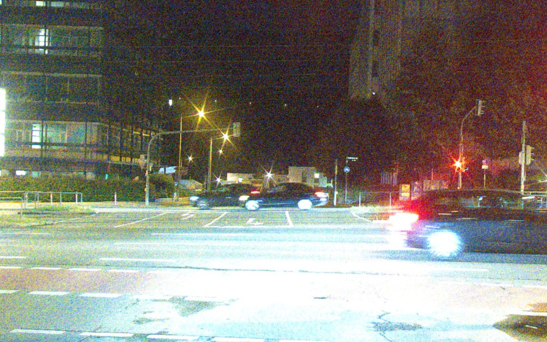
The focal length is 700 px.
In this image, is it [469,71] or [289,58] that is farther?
[469,71]

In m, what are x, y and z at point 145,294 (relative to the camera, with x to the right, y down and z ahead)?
(-1.73, 1.60, 9.66)

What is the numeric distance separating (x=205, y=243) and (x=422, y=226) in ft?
18.9

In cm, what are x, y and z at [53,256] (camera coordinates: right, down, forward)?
(-441, 163, 1444)

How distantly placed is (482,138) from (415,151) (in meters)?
8.38

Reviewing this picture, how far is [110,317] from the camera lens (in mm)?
8051

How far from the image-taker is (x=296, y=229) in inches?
871

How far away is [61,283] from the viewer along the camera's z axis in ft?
34.7

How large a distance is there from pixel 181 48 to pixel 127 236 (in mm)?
10428

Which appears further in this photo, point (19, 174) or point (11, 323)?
point (19, 174)

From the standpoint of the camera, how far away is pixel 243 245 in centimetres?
1727

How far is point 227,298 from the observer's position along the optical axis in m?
9.42

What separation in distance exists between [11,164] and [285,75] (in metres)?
40.1

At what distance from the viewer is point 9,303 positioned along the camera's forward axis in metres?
8.94

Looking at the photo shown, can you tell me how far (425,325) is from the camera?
783 cm

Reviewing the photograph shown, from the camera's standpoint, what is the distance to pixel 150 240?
18.5 metres

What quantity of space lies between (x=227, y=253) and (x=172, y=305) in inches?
250

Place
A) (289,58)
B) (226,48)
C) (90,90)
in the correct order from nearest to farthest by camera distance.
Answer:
1. (226,48)
2. (289,58)
3. (90,90)

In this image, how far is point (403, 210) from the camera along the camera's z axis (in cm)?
1457

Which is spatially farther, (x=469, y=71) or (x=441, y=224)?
(x=469, y=71)

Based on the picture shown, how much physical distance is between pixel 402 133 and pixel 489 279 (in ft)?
133

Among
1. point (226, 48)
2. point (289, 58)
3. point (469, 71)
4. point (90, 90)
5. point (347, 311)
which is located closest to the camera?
point (347, 311)

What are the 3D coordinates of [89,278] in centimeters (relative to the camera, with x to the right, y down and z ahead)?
(-286, 160, 1114)
